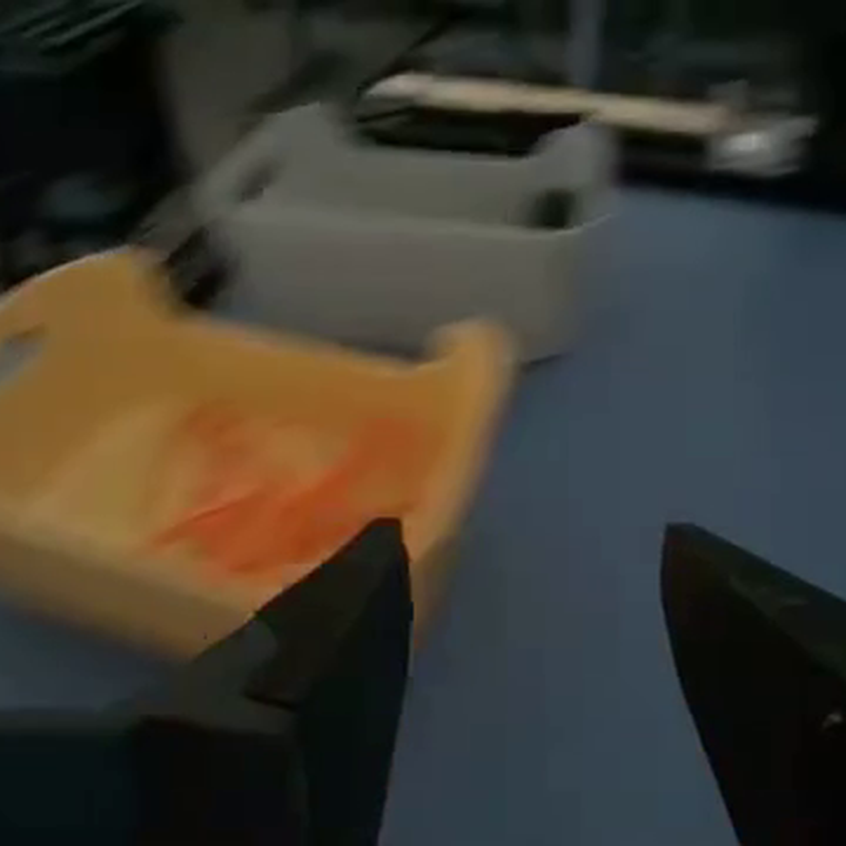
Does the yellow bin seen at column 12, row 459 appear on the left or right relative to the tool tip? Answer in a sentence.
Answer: To line up with the yellow bin seen at column 12, row 459, the gripper must shift left.
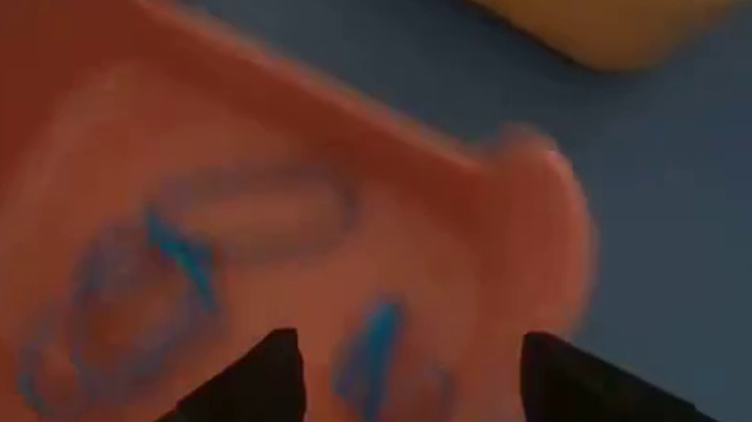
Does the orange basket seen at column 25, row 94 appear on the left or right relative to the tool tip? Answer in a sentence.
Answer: To line up with the orange basket seen at column 25, row 94, the gripper must shift left.
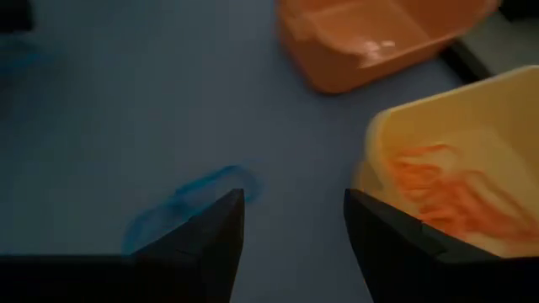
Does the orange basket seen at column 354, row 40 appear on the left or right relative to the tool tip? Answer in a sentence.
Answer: To line up with the orange basket seen at column 354, row 40, the gripper must shift right.
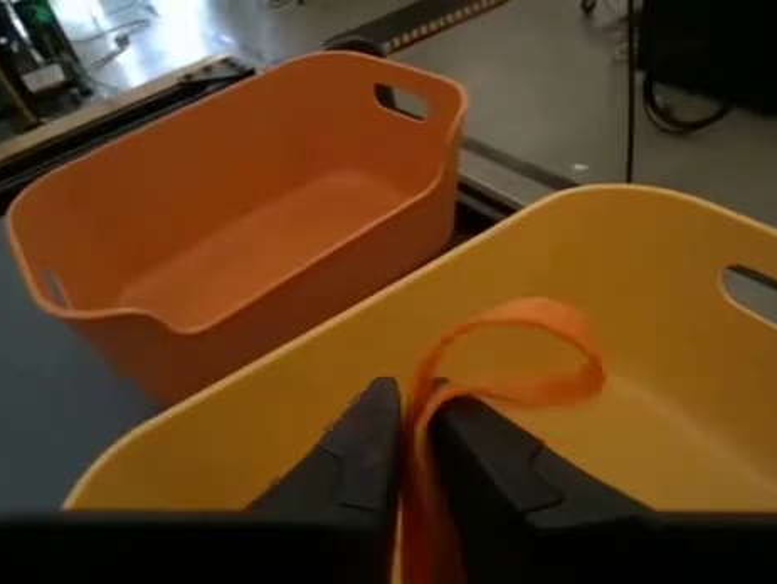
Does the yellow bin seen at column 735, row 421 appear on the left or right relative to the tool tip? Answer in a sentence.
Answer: To line up with the yellow bin seen at column 735, row 421, the gripper must shift right.
